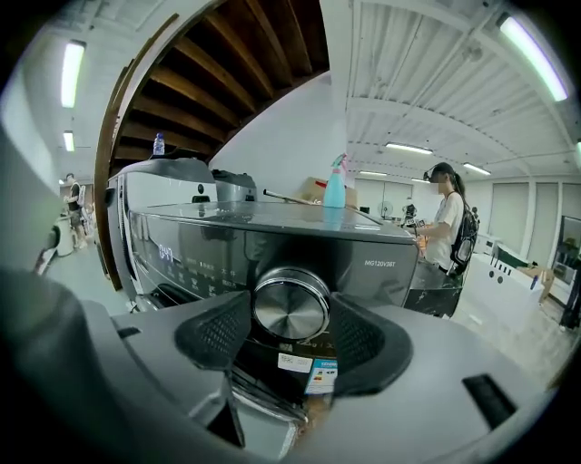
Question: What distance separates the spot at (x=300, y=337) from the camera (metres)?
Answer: The camera sees the spot at (x=300, y=337) at a depth of 0.110 metres.

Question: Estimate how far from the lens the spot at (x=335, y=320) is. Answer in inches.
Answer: The spot at (x=335, y=320) has a depth from the camera of 3.3 inches.

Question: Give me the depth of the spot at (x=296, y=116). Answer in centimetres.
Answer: The depth of the spot at (x=296, y=116) is 136.0 centimetres.

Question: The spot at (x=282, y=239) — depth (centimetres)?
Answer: In camera coordinates, the spot at (x=282, y=239) has a depth of 10.7 centimetres.

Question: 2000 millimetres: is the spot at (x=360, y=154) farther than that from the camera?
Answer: Yes

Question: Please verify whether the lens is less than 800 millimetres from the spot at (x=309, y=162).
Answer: No

